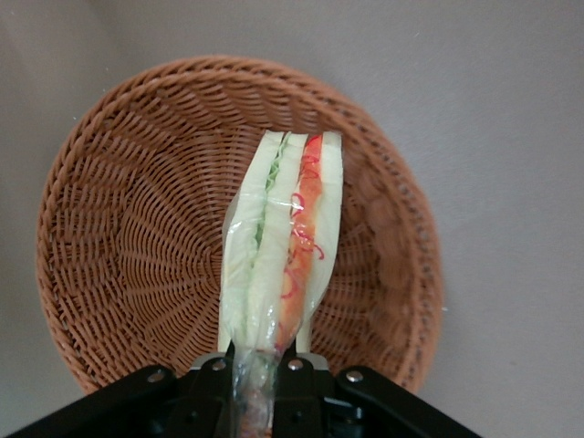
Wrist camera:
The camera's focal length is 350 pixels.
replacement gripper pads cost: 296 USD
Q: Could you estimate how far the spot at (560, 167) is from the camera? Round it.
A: Approx. 23 cm
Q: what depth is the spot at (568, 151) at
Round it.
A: Approx. 23 cm
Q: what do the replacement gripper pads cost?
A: 296 USD
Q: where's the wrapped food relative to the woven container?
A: in it, held by the gripper
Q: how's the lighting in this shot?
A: Soft and fairly dim, without harsh shadows.
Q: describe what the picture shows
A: A black gripper holds a plastic-wrapped sandwich over a round brown wicker basket on a plain grey surface.
